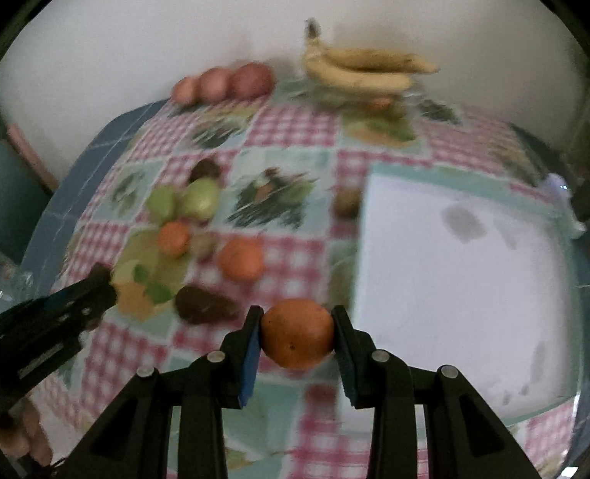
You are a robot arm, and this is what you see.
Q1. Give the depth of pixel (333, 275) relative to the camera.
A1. Depth: 200 millimetres.

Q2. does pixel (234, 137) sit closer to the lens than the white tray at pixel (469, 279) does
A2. Nope

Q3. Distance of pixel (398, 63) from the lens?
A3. That's 261 millimetres.

